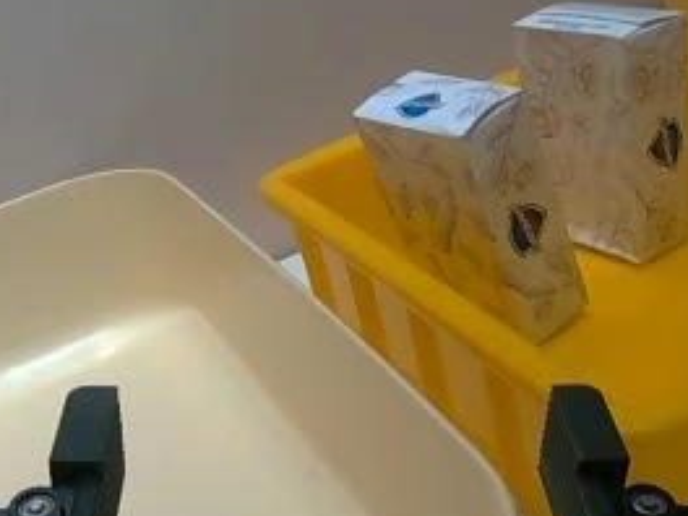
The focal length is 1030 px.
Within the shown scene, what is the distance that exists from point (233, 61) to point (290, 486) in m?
0.217

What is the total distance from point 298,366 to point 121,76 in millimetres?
189

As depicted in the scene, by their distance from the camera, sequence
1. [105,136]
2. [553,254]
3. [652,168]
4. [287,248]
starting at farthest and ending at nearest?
1. [287,248]
2. [105,136]
3. [652,168]
4. [553,254]

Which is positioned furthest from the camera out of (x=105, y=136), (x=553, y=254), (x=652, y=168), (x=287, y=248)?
(x=287, y=248)

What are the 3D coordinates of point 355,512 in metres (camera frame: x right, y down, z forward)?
(0.003, 0.083, 0.338)

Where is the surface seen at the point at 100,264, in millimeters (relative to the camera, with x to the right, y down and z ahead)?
(-114, 3, 476)

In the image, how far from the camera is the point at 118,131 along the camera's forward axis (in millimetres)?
475

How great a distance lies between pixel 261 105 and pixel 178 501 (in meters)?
0.210

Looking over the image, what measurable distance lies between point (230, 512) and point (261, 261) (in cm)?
8.8

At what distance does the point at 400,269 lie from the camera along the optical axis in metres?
0.337

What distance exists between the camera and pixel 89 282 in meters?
0.477

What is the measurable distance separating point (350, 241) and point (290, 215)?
5.1 cm

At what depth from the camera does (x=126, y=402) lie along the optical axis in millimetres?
434

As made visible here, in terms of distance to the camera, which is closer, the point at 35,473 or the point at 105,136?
the point at 35,473

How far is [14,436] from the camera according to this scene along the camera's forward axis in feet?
1.424

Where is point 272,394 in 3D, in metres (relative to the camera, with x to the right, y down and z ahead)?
(-0.028, 0.052, 0.394)

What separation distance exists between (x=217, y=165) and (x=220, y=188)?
1.2cm

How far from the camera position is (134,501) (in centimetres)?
37.6

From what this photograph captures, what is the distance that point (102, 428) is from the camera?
0.171 m

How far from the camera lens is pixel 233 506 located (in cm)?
36.2

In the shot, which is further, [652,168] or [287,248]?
[287,248]

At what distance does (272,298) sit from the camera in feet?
1.161
